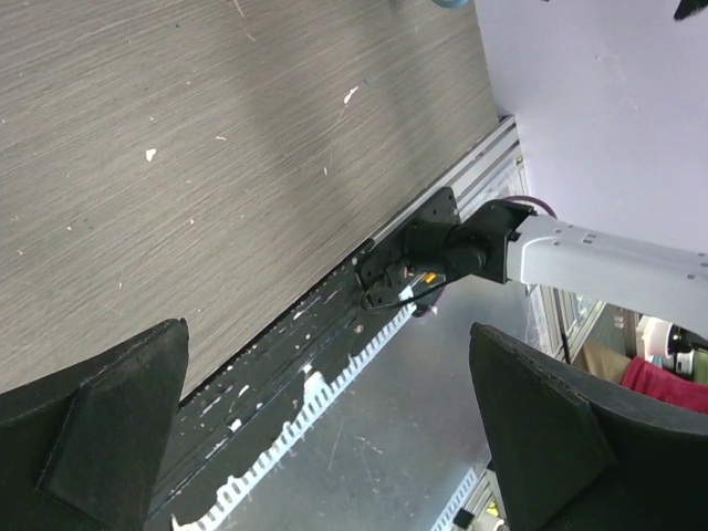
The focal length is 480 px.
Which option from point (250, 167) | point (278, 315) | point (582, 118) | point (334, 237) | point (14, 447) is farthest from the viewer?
point (582, 118)

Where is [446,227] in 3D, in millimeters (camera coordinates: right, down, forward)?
(107, -44, 562)

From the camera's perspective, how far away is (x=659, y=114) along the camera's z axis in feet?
2.084

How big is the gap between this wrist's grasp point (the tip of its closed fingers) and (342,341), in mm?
401

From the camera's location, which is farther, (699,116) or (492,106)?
(492,106)

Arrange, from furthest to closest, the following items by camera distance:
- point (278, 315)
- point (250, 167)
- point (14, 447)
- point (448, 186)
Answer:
point (448, 186) > point (278, 315) > point (250, 167) > point (14, 447)

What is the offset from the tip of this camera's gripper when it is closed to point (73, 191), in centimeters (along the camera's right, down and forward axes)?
(-19.2, -7.1, 18.3)

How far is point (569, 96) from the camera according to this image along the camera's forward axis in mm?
695

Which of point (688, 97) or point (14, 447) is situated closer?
point (14, 447)

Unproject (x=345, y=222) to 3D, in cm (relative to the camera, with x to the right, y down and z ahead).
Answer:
(-1.0, -4.7, 53.1)

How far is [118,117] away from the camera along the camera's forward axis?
34.9 cm

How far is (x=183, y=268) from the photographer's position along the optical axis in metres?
0.399

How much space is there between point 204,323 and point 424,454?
42.2 cm

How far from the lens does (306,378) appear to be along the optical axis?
512mm

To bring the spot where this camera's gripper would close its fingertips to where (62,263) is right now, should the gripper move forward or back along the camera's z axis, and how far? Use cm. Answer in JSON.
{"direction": "forward", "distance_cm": 18.2}

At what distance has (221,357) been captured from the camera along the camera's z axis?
0.436 m

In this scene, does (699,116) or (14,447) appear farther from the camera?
(699,116)

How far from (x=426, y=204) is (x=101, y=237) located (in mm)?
396

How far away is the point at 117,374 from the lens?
0.323 feet

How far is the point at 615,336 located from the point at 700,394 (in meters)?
0.219

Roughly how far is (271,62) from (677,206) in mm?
599

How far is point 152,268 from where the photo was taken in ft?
1.243

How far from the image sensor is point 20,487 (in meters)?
0.067

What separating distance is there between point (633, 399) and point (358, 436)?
536mm

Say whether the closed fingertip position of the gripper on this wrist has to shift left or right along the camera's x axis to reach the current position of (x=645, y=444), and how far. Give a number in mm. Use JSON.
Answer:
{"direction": "right", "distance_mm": 48}

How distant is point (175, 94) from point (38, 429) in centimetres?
35.9

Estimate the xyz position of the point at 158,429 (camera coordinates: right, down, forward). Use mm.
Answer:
(-51, 43, 121)
